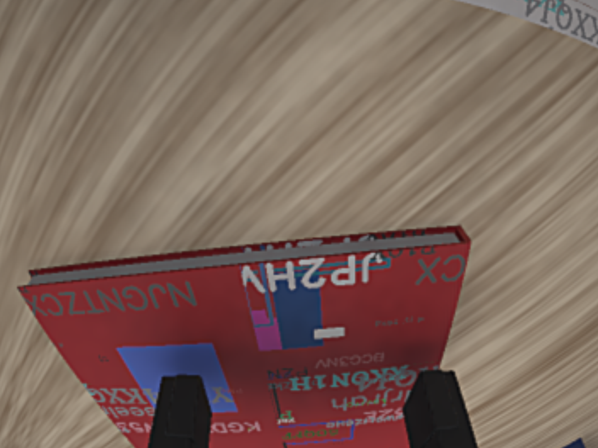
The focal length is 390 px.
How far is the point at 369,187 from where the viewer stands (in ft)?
0.34

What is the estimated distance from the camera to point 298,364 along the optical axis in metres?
0.13

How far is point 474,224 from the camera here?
11.3 cm

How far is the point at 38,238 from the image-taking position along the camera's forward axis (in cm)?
10.6

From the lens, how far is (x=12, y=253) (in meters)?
0.11

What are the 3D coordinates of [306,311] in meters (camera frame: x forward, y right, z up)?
(0.115, 0.002, -0.026)

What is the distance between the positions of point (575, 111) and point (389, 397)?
125 millimetres

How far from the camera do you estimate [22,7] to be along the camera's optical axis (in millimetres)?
71

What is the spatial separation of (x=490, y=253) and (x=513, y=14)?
7.5 cm

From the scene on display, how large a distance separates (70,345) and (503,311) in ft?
0.54

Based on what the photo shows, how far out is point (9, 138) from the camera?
88mm

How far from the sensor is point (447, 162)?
101mm

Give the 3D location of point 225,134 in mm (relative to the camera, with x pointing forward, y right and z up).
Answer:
(95, -18, 23)

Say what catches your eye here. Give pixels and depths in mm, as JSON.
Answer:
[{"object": "book", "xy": [267, 352], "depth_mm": 124}]
